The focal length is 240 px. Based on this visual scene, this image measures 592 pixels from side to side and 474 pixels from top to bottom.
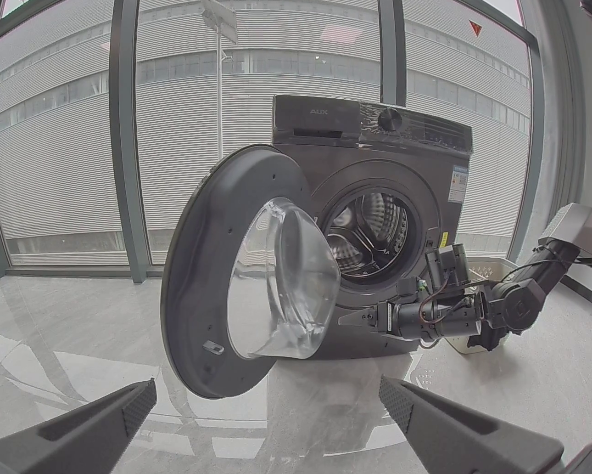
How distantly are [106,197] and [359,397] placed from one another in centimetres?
166.3

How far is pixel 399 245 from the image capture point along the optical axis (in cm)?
77.1

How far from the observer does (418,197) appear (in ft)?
2.163

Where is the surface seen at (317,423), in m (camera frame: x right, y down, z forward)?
(0.079, 0.531, 0.568)

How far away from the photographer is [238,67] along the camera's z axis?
112.4 cm

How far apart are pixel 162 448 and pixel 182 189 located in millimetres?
1245

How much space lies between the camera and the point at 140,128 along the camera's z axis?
3.724 feet

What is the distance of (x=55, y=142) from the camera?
1018mm

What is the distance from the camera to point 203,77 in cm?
111.3

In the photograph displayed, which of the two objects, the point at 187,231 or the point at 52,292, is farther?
the point at 52,292

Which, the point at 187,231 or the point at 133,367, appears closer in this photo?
the point at 187,231

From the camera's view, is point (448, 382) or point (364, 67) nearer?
point (448, 382)

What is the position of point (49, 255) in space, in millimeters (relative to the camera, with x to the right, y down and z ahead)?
(-1820, 89, 1209)

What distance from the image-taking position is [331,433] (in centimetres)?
53.9

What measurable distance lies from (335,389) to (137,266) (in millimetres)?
1251

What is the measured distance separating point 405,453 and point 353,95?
1566 mm

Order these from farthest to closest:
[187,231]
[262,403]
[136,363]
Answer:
[136,363]
[262,403]
[187,231]

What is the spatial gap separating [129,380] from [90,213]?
116.8cm

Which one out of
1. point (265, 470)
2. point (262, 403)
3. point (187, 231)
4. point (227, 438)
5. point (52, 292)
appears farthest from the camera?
point (52, 292)

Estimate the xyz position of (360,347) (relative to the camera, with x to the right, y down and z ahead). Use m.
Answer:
(0.242, 0.392, 0.805)

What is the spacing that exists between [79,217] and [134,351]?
3.608 feet

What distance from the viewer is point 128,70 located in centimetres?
97.3

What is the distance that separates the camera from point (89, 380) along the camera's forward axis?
54.9 cm
